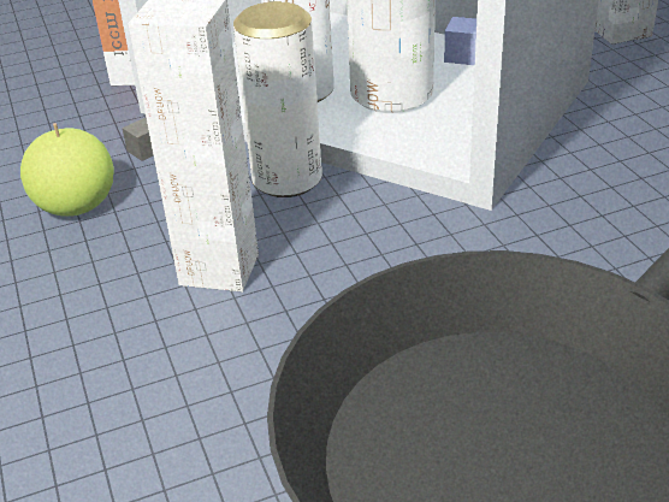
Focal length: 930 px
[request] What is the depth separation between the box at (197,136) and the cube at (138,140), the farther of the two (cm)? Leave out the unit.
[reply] 19.0
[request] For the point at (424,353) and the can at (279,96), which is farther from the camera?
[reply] can at (279,96)
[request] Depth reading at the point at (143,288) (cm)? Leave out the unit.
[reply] 61.3
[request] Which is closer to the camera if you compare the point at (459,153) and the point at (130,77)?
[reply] point at (459,153)
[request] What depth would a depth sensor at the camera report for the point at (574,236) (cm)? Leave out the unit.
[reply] 63.5
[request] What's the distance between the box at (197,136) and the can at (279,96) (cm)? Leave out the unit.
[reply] 11.1
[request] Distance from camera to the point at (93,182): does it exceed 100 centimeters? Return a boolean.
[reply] False
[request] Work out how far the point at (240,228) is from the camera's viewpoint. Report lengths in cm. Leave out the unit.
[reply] 58.5
